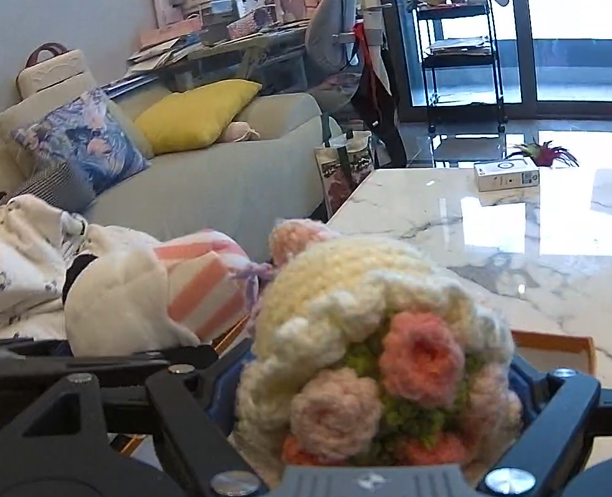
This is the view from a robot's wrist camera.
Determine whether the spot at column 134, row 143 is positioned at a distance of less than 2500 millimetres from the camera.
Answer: Yes.
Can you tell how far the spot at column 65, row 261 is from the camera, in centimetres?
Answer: It's roughly 89.3 centimetres from the lens.
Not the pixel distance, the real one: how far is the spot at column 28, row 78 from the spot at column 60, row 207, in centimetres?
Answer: It's about 74.7 centimetres.
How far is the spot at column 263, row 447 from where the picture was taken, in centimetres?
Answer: About 9.1 centimetres.
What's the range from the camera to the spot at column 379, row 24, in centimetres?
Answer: The spot at column 379, row 24 sits about 187.9 centimetres away.
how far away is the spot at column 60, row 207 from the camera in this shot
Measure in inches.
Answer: Close to 42.2 inches.
